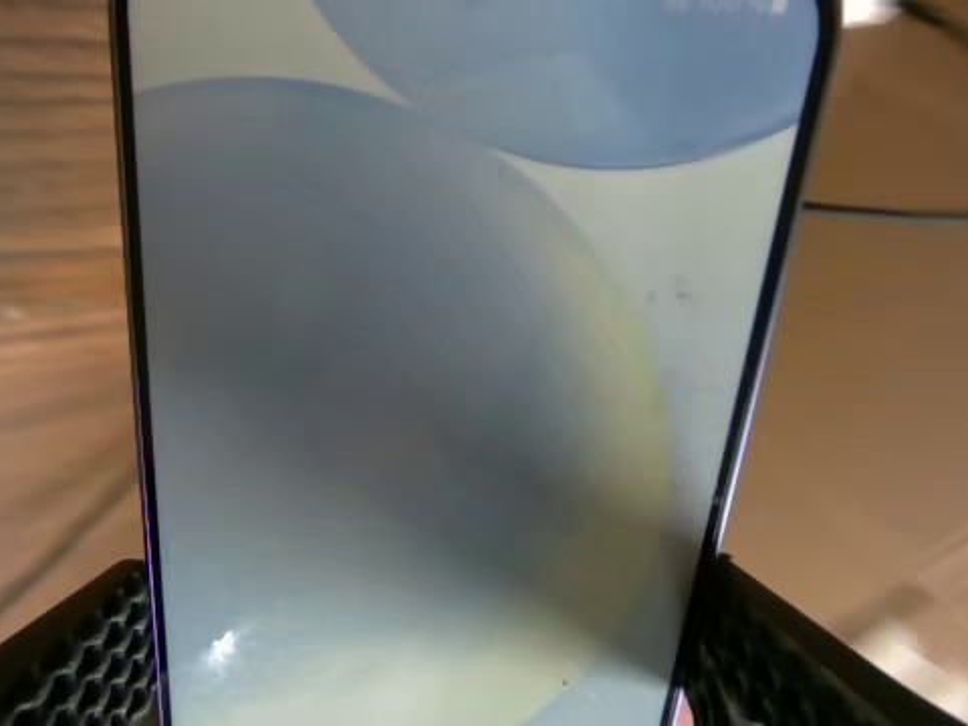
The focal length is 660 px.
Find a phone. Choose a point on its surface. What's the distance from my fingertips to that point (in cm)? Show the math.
Where the fingertips would meet: at (396, 596), depth ≈ 9.5 cm
Phone: at (462, 190), depth ≈ 7.0 cm
Forward = object depth - fingertip depth = 7.0 - 9.5 = -2.5 cm
Right of the fingertips ≈ 0.7 cm
Down from the fingertips ≈ -5.2 cm
Total distance = sqrt(forward^2 + right^2 + down^2) = sqrt((-2.5)^2 + 0.7^2 + (-5.2)^2) = 5.8 cm
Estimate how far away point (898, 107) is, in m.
0.673
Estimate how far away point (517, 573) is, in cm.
8.5
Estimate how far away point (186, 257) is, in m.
0.072
